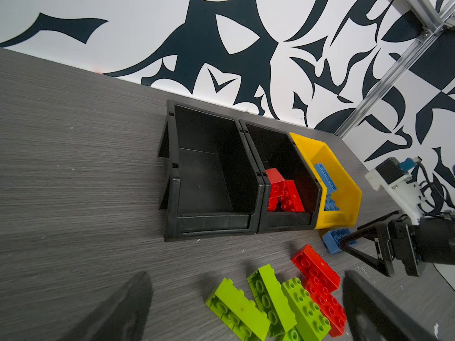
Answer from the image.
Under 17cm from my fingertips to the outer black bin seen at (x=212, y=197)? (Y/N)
N
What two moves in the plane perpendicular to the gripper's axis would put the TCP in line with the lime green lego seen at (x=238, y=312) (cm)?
left 0.4cm; down 12.2cm
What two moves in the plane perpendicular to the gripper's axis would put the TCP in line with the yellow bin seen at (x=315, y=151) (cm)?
right 17.8cm; down 9.0cm
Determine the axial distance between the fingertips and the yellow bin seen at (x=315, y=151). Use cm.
38.6cm
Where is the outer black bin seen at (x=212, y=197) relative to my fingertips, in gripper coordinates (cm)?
left 4.7cm; down 9.0cm; forward 20.6cm
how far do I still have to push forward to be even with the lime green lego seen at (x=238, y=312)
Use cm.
5.9cm
